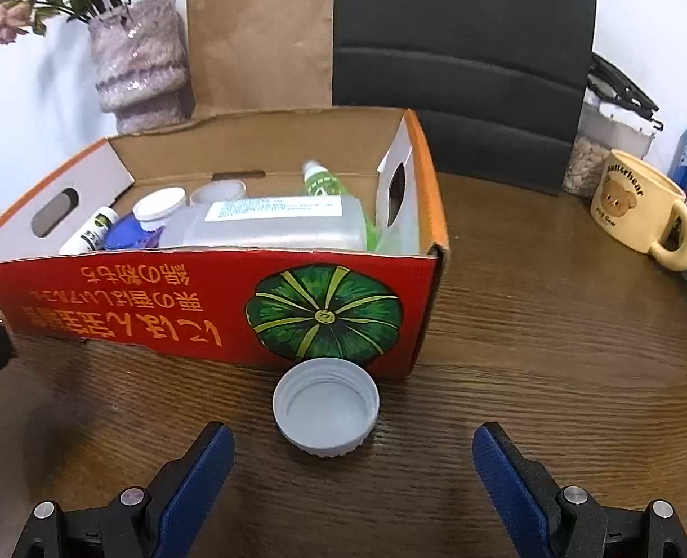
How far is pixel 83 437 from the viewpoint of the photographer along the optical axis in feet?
0.392

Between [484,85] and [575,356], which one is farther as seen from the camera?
[484,85]

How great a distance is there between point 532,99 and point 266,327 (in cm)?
32.2

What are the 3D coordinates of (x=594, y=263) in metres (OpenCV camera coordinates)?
(0.202, -0.020, 0.227)

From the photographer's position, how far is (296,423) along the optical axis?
11.8 cm

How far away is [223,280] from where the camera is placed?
0.116 metres

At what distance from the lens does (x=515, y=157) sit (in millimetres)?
309

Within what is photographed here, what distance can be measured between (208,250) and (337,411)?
0.074 m

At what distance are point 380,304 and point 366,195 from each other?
184mm

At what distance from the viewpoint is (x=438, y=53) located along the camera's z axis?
26.9 centimetres

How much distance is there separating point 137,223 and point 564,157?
39.8 cm

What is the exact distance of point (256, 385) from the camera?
0.147 metres

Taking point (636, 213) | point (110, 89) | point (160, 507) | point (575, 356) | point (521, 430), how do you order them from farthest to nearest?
point (110, 89) > point (636, 213) > point (575, 356) > point (521, 430) > point (160, 507)

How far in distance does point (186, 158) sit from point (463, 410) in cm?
33.5

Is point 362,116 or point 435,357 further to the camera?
point 362,116

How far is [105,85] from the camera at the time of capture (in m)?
0.310

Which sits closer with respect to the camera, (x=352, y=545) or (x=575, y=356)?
(x=352, y=545)

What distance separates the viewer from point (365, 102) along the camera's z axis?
0.315 metres

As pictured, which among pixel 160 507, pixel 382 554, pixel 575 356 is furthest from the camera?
pixel 575 356

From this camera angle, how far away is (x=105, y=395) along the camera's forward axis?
139mm

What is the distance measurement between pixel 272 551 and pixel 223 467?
3.7cm

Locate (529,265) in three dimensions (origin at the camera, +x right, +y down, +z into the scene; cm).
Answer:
(13.0, -1.3, 21.9)

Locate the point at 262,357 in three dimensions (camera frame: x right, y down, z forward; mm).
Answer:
(-36, 34, 147)
